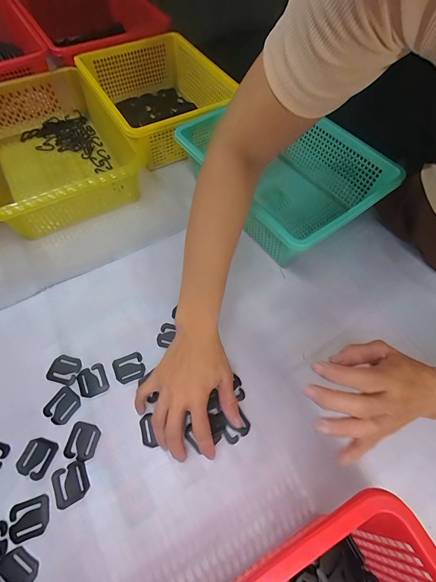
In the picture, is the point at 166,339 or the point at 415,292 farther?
the point at 415,292

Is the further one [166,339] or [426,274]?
[426,274]

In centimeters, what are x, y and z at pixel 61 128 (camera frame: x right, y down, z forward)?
(-33.8, -35.0, 60.4)

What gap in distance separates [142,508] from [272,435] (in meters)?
0.165

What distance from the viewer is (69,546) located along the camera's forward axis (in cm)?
28.9

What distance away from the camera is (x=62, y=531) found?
294mm

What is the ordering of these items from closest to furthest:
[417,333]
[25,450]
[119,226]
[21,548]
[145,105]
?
[21,548]
[25,450]
[417,333]
[119,226]
[145,105]

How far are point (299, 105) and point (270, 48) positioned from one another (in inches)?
1.92

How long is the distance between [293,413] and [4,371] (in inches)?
15.02

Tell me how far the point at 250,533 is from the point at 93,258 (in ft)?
1.412

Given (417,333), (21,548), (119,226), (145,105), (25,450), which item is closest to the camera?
(21,548)

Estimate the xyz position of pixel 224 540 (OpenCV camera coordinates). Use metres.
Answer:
(0.007, 0.262, 0.294)

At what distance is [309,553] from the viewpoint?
0.639 ft

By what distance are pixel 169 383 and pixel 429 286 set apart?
42.9cm

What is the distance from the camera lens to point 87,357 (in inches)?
15.04

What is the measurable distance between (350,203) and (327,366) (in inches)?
15.24

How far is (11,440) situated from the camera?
33.2 centimetres

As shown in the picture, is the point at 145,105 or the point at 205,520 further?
the point at 145,105

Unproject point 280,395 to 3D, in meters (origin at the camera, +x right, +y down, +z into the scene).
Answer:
(0.080, 0.135, 0.361)

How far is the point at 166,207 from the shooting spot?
51.8 cm

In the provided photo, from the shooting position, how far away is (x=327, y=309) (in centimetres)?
43.0

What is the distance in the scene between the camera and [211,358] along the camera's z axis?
1.035 feet

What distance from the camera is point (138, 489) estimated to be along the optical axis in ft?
1.032
